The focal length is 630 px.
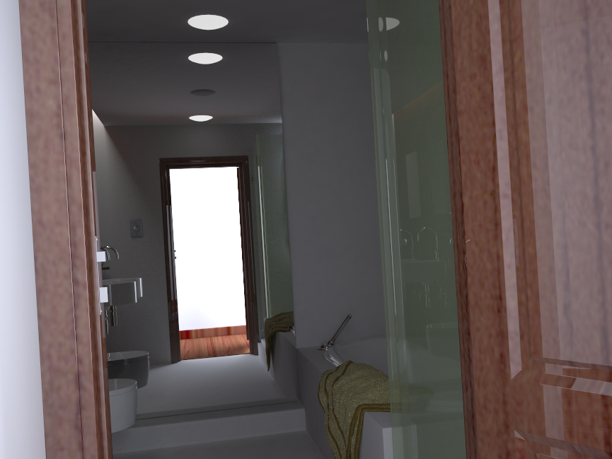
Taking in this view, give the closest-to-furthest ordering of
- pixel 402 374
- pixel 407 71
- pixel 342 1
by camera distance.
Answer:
1. pixel 407 71
2. pixel 402 374
3. pixel 342 1

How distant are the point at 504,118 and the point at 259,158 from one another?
2789 millimetres

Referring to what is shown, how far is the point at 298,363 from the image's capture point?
379 centimetres

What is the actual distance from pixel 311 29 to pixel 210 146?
90 centimetres

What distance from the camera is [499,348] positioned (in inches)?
43.9

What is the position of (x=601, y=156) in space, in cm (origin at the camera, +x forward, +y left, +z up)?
(95, -45, 11)

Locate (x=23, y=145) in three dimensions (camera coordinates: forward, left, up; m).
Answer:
(1.09, 0.48, 0.14)

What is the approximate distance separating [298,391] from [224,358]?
50 cm

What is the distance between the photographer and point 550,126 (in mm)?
1024

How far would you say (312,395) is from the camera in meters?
3.37

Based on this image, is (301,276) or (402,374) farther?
(301,276)

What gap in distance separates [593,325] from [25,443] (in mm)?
960

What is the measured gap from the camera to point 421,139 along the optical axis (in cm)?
177

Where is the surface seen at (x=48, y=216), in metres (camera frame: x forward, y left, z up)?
(1.04, 0.42, 0.02)

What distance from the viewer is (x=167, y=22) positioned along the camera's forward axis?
135 inches

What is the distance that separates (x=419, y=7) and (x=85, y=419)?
1.34 m

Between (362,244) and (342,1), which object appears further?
(362,244)

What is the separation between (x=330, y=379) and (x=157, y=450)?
125cm

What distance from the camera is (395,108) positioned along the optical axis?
1977 millimetres

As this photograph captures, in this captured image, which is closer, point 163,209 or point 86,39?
point 86,39

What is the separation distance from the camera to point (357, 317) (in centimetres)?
391

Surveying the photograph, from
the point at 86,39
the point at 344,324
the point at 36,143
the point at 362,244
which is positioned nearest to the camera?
the point at 36,143

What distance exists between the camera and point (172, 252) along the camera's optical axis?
3.70 metres
